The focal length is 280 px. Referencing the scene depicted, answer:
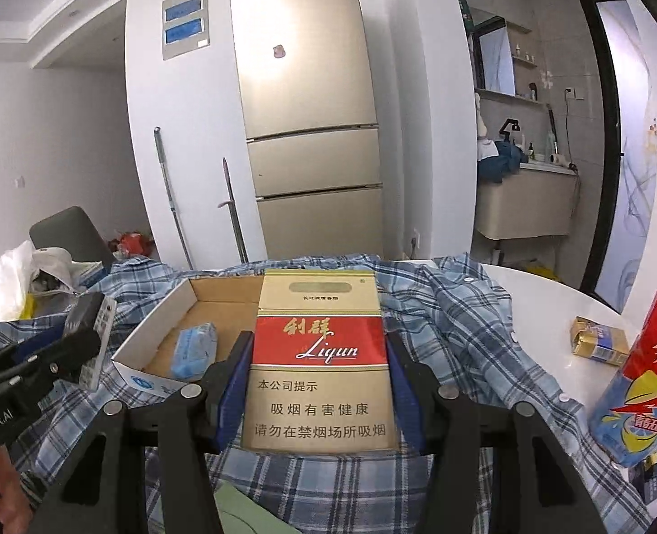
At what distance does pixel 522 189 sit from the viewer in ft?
3.71

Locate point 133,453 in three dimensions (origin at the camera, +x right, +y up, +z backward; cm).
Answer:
(-5.3, -5.2, -5.0)

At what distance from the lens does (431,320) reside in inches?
11.62

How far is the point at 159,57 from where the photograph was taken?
3.685ft

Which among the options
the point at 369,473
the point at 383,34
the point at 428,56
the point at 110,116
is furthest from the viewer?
the point at 110,116

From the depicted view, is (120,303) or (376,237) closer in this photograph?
(120,303)

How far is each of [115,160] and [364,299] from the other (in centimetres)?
357.8

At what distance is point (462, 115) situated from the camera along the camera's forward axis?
1.02m

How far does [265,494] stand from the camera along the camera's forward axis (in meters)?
0.15

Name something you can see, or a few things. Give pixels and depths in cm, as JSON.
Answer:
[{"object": "cardboard tray", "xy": [154, 326], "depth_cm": 28.7}, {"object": "cigarette carton", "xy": [320, 362], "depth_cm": 10.2}]

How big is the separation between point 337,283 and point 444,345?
0.602ft

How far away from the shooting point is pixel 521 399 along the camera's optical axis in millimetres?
154

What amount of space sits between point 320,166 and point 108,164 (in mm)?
2838

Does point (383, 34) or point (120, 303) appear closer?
point (120, 303)

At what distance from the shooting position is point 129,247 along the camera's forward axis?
237.0 cm

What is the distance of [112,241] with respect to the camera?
94.59 inches

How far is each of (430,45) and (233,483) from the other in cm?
143.9

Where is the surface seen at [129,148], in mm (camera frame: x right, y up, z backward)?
(-2444, 1480, -2561)
